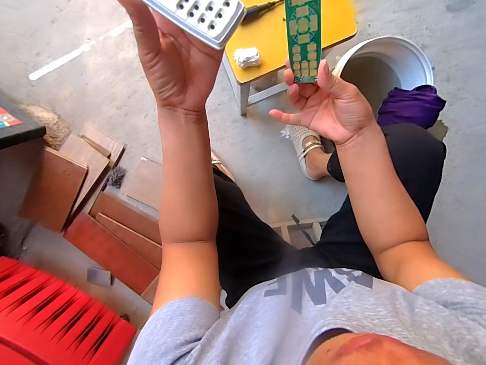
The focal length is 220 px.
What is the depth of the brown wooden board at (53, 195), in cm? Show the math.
Endpoints: (67, 158), (38, 224)
Real size ≈ 27.4 cm
Size in the image = √((67 − 38)² + (224 − 158)²) = 72 px
Distance from the camera = focal length × real size / size in the image = 220 × 27.4 / 72 = 83.7 cm
